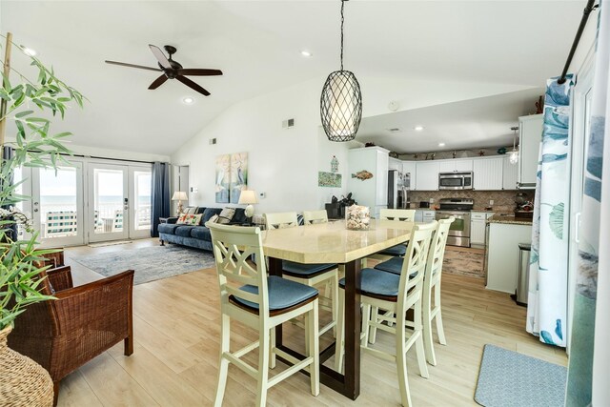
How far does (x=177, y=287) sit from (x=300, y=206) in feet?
8.14

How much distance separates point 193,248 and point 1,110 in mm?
5359

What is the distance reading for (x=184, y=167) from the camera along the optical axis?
7785 mm

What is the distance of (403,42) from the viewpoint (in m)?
2.46

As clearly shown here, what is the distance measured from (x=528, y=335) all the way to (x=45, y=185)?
27.6 feet

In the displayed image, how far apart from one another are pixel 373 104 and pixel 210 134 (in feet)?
14.9

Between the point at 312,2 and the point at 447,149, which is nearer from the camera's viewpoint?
the point at 312,2

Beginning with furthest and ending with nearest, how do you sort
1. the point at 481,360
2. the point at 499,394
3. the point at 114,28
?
the point at 114,28 → the point at 481,360 → the point at 499,394

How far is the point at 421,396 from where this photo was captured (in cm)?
164

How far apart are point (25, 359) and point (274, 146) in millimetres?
4930

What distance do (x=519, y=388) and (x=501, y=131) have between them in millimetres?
4509

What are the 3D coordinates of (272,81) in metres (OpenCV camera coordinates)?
(-0.62, -2.31, 5.14)

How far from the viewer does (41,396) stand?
88 centimetres

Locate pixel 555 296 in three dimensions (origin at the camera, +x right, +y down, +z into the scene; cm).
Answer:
(199, 74, 216)

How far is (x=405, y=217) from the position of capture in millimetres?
3154

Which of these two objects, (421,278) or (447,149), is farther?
(447,149)

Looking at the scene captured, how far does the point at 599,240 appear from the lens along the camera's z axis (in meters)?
0.65

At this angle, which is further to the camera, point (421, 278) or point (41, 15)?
point (41, 15)

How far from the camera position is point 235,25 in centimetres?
359

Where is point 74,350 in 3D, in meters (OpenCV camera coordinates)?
(-1.39, 0.89, 1.65)

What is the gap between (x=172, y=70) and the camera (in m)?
3.67

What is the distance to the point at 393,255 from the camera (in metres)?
2.71

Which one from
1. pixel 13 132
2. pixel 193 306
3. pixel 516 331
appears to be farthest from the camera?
pixel 13 132
